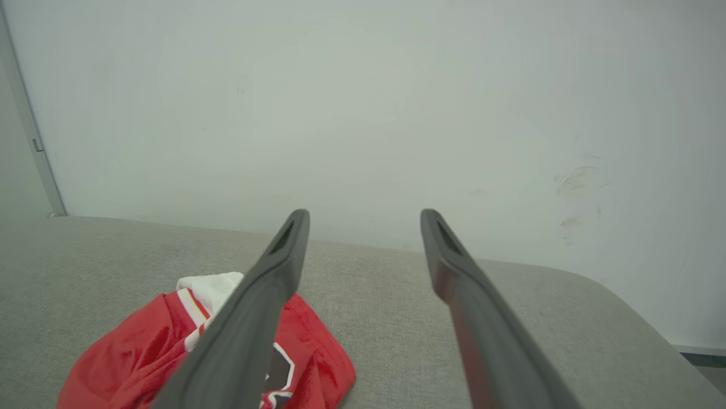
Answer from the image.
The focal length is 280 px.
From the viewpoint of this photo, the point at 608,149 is 54 centimetres away.
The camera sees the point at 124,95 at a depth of 66 centimetres.
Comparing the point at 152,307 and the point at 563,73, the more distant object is the point at 563,73.
